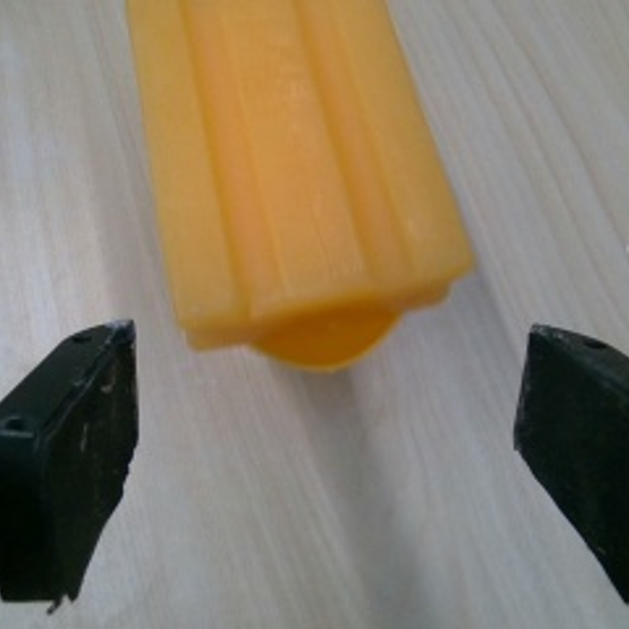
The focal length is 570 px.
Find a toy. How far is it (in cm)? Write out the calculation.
Position in the image: (294, 169)
Opposite edges: (156, 196), (438, 153)
Span in the image = √((438 − 156)² + (196 − 153)²) = 285 px
Physical span ≈ 7.1 cm
Distance from the camera = focal length × physical span / span in the image = 570 × 7.1 / 285 = 14.2 cm
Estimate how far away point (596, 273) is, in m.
0.223
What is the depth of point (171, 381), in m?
0.212
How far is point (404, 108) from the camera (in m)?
0.145
